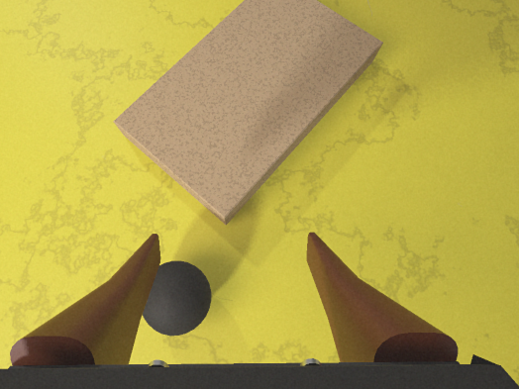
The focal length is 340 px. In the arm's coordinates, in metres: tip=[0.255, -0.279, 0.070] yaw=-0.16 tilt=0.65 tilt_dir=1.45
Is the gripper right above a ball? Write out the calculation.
Ball: at (177, 299)
Where the gripper would land if lowered straight down: (236, 259)
Offset right in the image ~ -0.030 m
Offset up in the image ~ -0.023 m
Image right, in the arm's axes = (cos(yaw), sin(yaw)) = (cos(-0.16), sin(-0.16)) = (0.987, -0.159)
Image up, in the arm's axes = (-sin(yaw), cos(yaw)) = (0.159, 0.987)
Move = offset right * image right + offset up * image up = -0.030 * (0.987, -0.159) + (-0.023) * (0.159, 0.987) = (-0.033, -0.018) m
New position = tip + move = (0.255, -0.279) + (-0.033, -0.018) = (0.222, -0.297) m
Distance to move = sqrt((-0.033)**2 + (-0.018)**2) = 0.038 m
Lined up (within 0.02 m)? 0.038 >= 0.02, so no
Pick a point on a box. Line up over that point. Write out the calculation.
Box: at (248, 94)
Where the gripper would land if lowered straight down: (236, 259)
Offset right in the image ~ 0.008 m
Offset up in the image ~ 0.105 m
Image right, in the arm's axes = (cos(yaw), sin(yaw)) = (cos(-0.16), sin(-0.16)) = (0.987, -0.159)
Image up, in the arm's axes = (-sin(yaw), cos(yaw)) = (0.159, 0.987)
Move = offset right * image right + offset up * image up = 0.008 * (0.987, -0.159) + 0.105 * (0.159, 0.987) = (0.025, 0.102) m
New position = tip + move = (0.255, -0.279) + (0.025, 0.102) = (0.280, -0.177) m
Distance to move = sqrt(0.025**2 + 0.102**2) = 0.105 m
Lined up already (within 0.02 m)? 0.105 >= 0.02, so no
